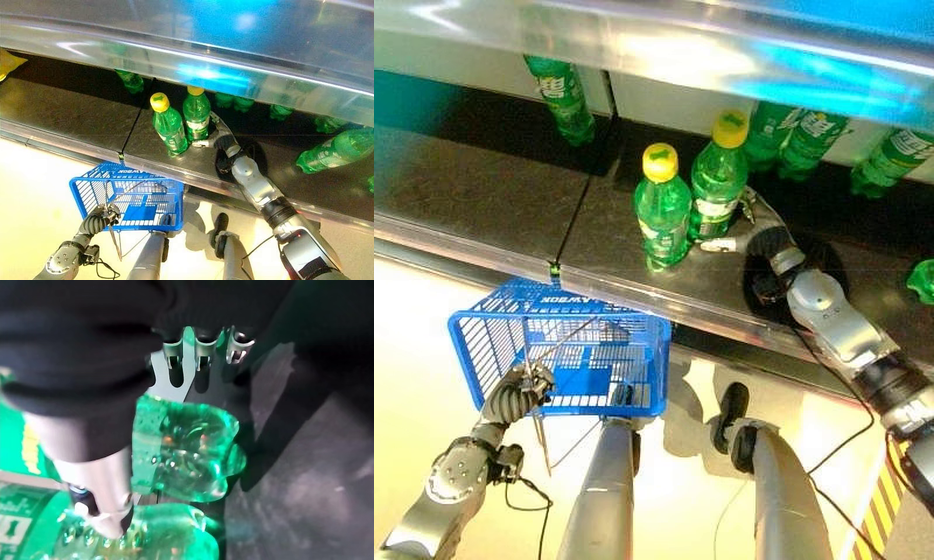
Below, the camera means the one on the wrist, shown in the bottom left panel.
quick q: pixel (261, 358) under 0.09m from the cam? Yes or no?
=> No
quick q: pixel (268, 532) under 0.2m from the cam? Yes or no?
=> Yes
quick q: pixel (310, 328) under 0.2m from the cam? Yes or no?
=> Yes
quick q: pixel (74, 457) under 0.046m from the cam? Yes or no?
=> No
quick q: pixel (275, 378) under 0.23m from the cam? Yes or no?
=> Yes
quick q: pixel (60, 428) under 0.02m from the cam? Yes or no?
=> No
